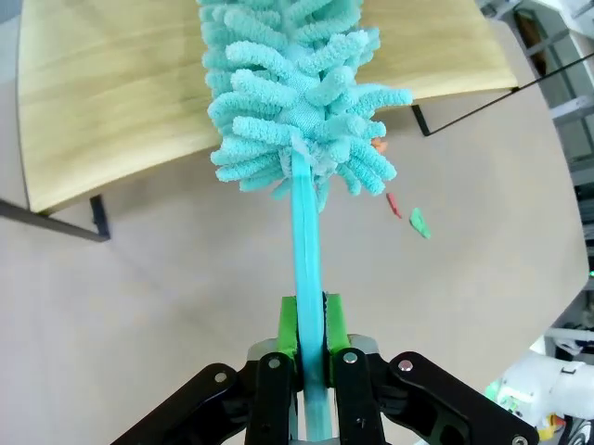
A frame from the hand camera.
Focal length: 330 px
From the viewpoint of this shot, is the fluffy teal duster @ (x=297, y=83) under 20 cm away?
yep
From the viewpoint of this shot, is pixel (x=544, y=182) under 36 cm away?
nope
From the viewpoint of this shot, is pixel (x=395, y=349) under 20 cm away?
nope
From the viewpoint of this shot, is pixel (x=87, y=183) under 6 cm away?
nope
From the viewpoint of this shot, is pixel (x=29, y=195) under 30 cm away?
yep
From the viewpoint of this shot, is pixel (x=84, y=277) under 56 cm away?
yep
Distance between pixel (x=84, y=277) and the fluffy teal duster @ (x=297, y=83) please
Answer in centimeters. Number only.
27.1
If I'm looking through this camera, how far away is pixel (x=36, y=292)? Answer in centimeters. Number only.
24.8
